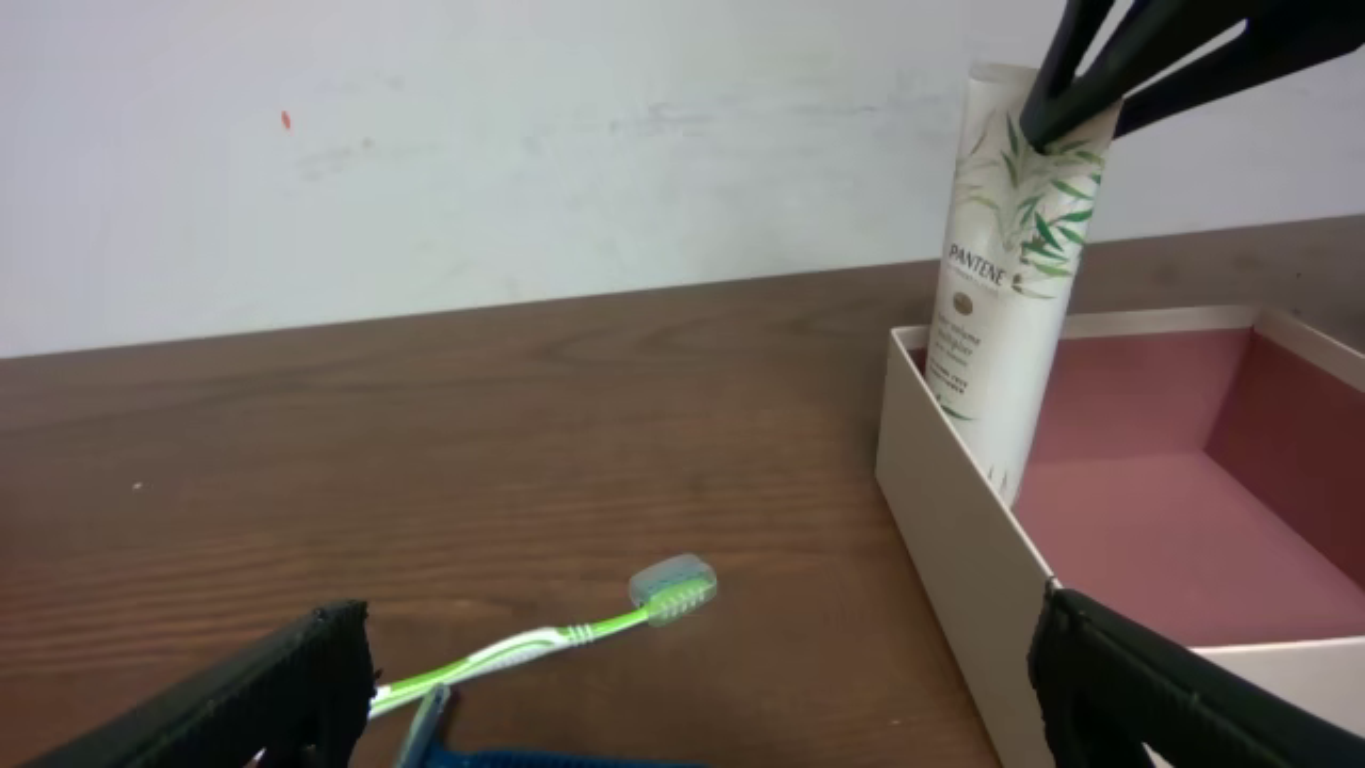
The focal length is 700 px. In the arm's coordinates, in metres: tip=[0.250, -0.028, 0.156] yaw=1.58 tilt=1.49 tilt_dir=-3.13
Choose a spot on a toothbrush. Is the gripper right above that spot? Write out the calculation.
Toothbrush: at (675, 585)
Spot straight below the gripper: below the image
Gap right in the image ~ -0.011 m
Gap up in the image ~ 0.160 m
Image right, in the arm's axes = (cos(yaw), sin(yaw)) = (cos(1.58), sin(1.58)) = (-0.009, 1.000)
Image up, in the arm's axes = (-sin(yaw), cos(yaw)) = (-1.000, -0.009)
Move = gap right * image right + gap up * image up = -0.011 * (-0.009, 1.000) + 0.160 * (-1.000, -0.009) = (-0.160, -0.012) m
Target = tip + move = (0.250, -0.028) + (-0.160, -0.012) = (0.090, -0.040) m
Length of the move = sqrt((-0.160)**2 + (-0.012)**2) = 0.160 m
Lined up (within 0.02 m)? 0.160 >= 0.02, so no
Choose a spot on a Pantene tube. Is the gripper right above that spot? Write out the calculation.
Pantene tube: at (1020, 210)
Spot straight below the gripper: below the image
Gap right in the image ~ 0.122 m
Gap up in the image ~ 0.186 m
Image right, in the arm's axes = (cos(yaw), sin(yaw)) = (cos(1.58), sin(1.58)) = (-0.009, 1.000)
Image up, in the arm's axes = (-sin(yaw), cos(yaw)) = (-1.000, -0.009)
Move = gap right * image right + gap up * image up = 0.122 * (-0.009, 1.000) + 0.186 * (-1.000, -0.009) = (-0.187, 0.120) m
Target = tip + move = (0.250, -0.028) + (-0.187, 0.120) = (0.063, 0.092) m
Length of the move = sqrt((-0.187)**2 + 0.120**2) = 0.222 m
Lined up (within 0.02 m)? 0.222 >= 0.02, so no
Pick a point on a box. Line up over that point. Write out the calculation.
Box: at (1186, 513)
Spot straight below the gripper: below the image
Gap right in the image ~ 0.250 m
Gap up in the image ~ 0.204 m
Image right, in the arm's axes = (cos(yaw), sin(yaw)) = (cos(1.58), sin(1.58)) = (-0.009, 1.000)
Image up, in the arm's axes = (-sin(yaw), cos(yaw)) = (-1.000, -0.009)
Move = gap right * image right + gap up * image up = 0.250 * (-0.009, 1.000) + 0.204 * (-1.000, -0.009) = (-0.206, 0.248) m
Target = tip + move = (0.250, -0.028) + (-0.206, 0.248) = (0.044, 0.220) m
Length of the move = sqrt((-0.206)**2 + 0.248**2) = 0.322 m
Lined up before moving (within 0.02 m)? 0.322 >= 0.02, so no
